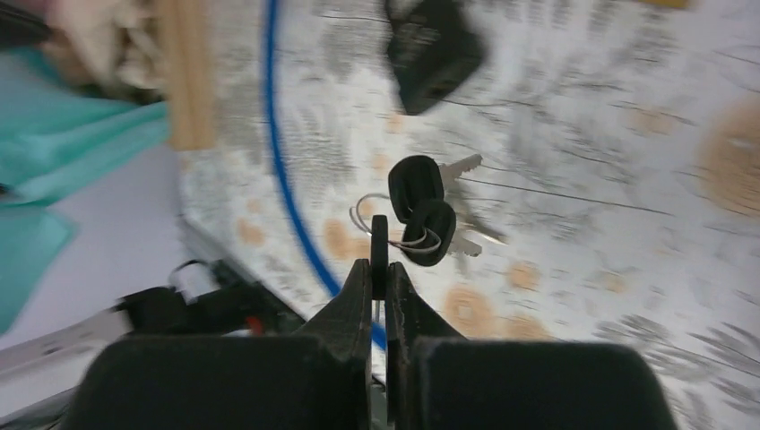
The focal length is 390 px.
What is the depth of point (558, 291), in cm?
20.8
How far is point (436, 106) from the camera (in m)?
0.242
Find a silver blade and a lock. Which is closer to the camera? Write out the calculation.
Silver blade: pixel (452, 170), depth ≈ 24.3 cm
Lock: pixel (434, 51), depth ≈ 20.3 cm
Comparison: 20.3 < 24.3
Answer: lock
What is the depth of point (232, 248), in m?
0.560
